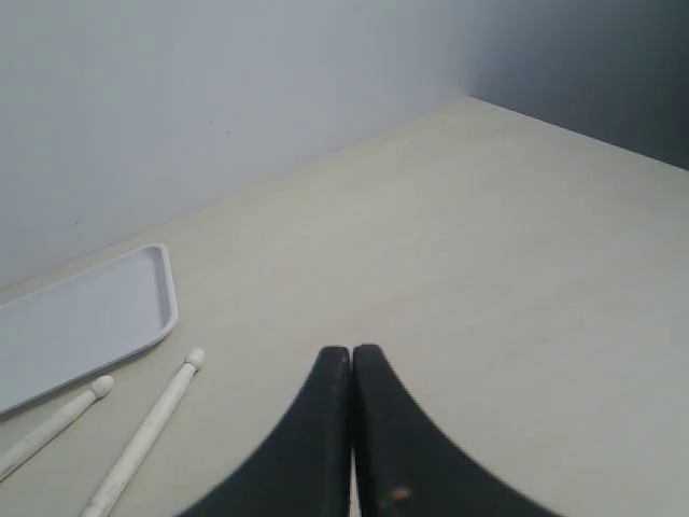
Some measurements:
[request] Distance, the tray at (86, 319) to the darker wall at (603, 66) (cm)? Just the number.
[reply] 76.2
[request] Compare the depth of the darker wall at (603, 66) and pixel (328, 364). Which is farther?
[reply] darker wall at (603, 66)
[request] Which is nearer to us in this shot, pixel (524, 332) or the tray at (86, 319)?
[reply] pixel (524, 332)
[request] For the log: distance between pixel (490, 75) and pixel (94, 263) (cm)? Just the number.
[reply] 57.1
